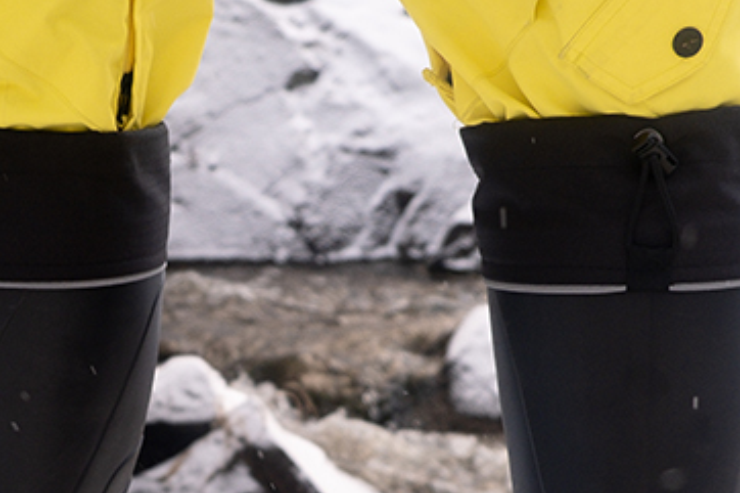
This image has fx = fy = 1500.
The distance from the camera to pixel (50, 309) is 93.5 centimeters.
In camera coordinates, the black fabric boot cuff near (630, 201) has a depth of 79.9 centimeters.
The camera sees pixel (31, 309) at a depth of 93.2 centimeters.
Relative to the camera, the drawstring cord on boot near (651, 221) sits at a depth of 80.0 centimeters.
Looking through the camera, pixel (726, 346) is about 82.3 centimeters away.
